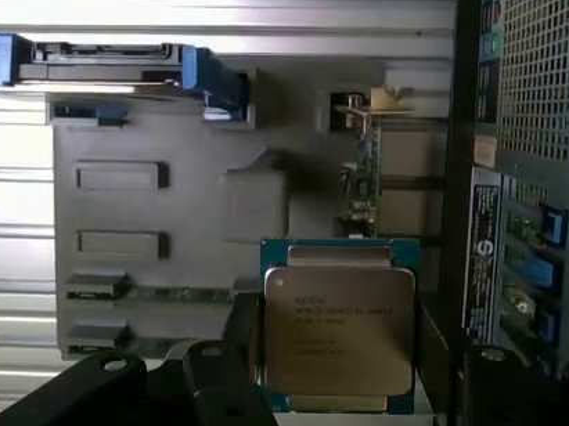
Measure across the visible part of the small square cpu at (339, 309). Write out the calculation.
Real span ~ 4.6 cm
Edge pixels: (339, 239), (339, 411)
Span in pixels = 411 - 239 = 172 px
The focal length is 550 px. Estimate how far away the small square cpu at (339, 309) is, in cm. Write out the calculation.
Depth = focal length * real span / span in pixels = 550 * 4.6 / 172 = 14.7 cm
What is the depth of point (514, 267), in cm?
32.3
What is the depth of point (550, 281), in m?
0.22
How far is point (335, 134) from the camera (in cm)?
35.1
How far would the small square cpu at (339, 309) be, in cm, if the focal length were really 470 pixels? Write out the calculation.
Depth = focal length * real span / span in pixels = 470 * 4.6 / 172 = 12.6 cm
